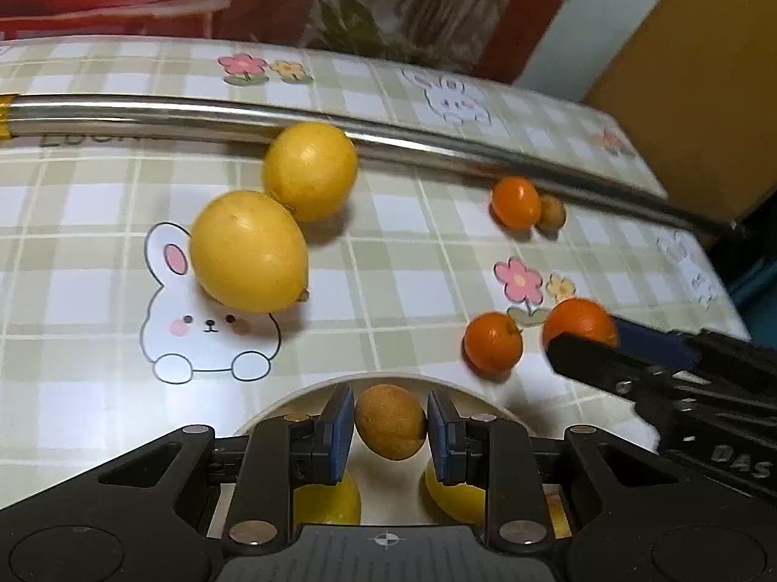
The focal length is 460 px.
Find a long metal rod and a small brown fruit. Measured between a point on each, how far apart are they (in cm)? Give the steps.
Long metal rod: pixel (67, 114), depth ~ 22.3 cm
Small brown fruit: pixel (554, 213), depth ~ 34.3 cm
Offset across the image ~ 34.0 cm
Depth offset = 34.3 - 22.3 = 12.0 cm
Total distance = sqrt(offset across the image**2 + depth offset**2) = sqrt(34.0**2 + 12.0**2) = 36.1 cm
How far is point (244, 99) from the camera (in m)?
0.318
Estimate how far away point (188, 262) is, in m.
0.231
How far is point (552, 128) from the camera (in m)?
0.479
